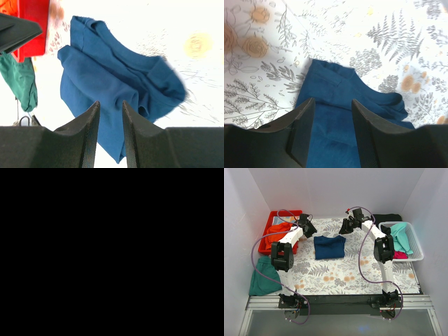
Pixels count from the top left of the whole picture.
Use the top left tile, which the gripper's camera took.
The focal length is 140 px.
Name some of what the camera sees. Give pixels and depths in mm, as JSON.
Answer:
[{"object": "shirt", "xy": [98, 70], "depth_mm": 249}]

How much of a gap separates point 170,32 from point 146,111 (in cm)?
11.6

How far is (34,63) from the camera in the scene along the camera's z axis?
51.4cm

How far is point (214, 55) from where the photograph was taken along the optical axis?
16.0 centimetres

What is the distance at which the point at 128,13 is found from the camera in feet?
0.725

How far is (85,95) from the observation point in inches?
11.07

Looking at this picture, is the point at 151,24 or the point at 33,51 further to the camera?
the point at 33,51

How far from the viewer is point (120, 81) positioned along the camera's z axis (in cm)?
22.0

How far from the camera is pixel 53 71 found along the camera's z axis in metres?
0.423

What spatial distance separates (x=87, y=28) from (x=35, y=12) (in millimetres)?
188

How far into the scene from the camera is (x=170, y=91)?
0.611 feet

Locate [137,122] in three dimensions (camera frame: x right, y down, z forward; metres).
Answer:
(0.016, 0.023, 0.087)

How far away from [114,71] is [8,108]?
807 millimetres

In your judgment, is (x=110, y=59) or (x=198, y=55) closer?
(x=198, y=55)

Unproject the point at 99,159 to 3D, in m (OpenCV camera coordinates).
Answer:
(-0.033, 0.193, 0.355)

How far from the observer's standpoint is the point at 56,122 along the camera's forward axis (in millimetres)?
482

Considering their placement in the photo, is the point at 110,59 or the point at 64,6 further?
the point at 64,6
